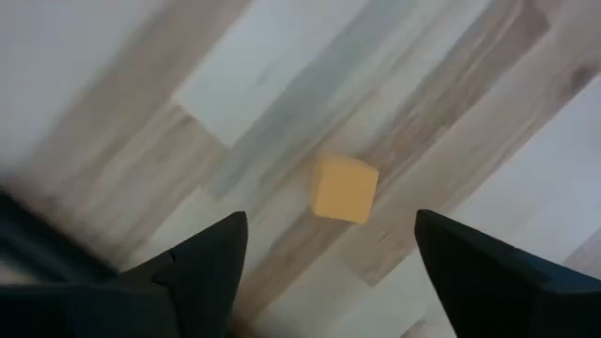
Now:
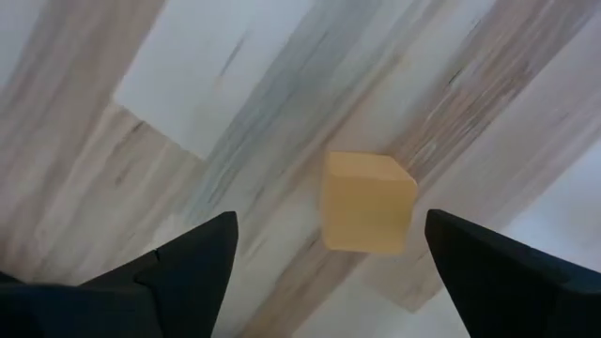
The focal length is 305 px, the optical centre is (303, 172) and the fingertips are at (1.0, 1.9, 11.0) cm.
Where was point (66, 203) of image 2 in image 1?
[115, 172]
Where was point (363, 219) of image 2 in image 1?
[342, 195]
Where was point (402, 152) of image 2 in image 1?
[372, 158]
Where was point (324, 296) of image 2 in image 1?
[305, 266]
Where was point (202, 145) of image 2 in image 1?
[229, 138]
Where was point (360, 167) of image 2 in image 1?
[341, 161]
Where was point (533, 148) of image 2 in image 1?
[461, 166]
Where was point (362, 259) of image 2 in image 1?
[337, 237]
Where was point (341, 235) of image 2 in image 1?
[325, 205]
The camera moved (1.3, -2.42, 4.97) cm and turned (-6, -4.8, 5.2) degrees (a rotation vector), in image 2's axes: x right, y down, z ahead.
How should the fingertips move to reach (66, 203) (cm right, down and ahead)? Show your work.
Same point in image 1: (115, 172)
Lens distortion: small
Corrected for the turn = (115, 172) rotated by (6, 4.8, -5.2) degrees = (147, 156)
Shift in x = 147 - 66 = 81 px
Pixels from centre = 147 - 303 = -156 px
Depth = (focal length * move right - pixels from centre * move ahead) / shift = (305 * 1.3 - (-156) * 4.97) / 81 = (396.5 - (-775.32)) / 81 = 1171.82 / 81 = 14.5 cm
Right of the camera ≈ -11.5 cm
Down from the camera ≈ 1.5 cm
From the fingertips = (right, down, depth) - fingertips = (-11.5, 1.5, 14.5) - (1.0, 1.9, 11.0) = (-12.5, -0.4, 3.5) cm
Would closing now pinch that exact spot? no
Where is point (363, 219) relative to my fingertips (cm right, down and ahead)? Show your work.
Same point in image 1: (342, 195)
Lens distortion: small
Corrected for the turn = (342, 195) rotated by (6, 4.8, -5.2) degrees = (369, 158)
Shift in y = 158 - 219 = -61 px
Pixels from centre = 158 - 172 = -14 px
Depth = (focal length * move down - pixels from centre * move ahead) / shift = (305 * (-2.42) - (-14) * 4.97) / (-61) = (-738.1 - (-69.58)) / (-61) = -668.52 / (-61) = 11.0 cm
Right of the camera = (x - centre x) * depth / focal length = (363 - 303) * 11.0 / 305 = 2.2 cm
Down from the camera = (y - centre y) * depth / focal length = (219 - 172) * 11.0 / 305 = 1.7 cm
From the fingertips = (right, down, depth) - fingertips = (2.2, 1.7, 11.0) - (1.0, 1.9, 11.0) = (1.2, -0.2, 0.0) cm
Would closing now pinch that exact spot? yes
